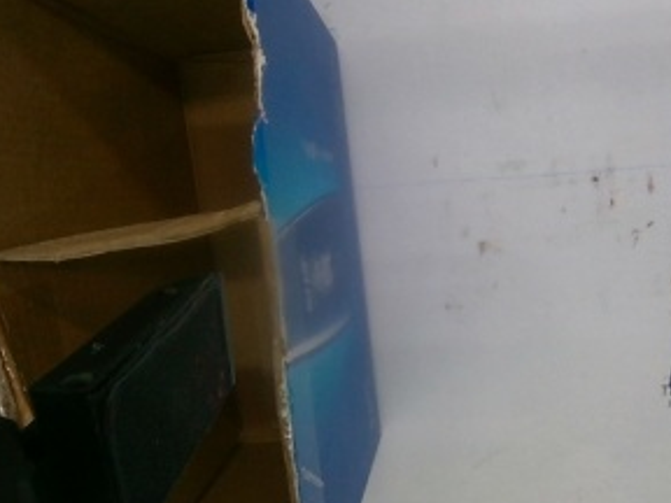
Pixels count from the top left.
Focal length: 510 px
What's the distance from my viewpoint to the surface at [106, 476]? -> Roughly 6.3 cm from the viewpoint.
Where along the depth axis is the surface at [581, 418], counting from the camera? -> 29.9 cm or so.
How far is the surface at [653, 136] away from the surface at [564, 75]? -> About 6.2 cm.
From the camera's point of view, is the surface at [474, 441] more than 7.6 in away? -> yes
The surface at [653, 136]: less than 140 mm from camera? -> no
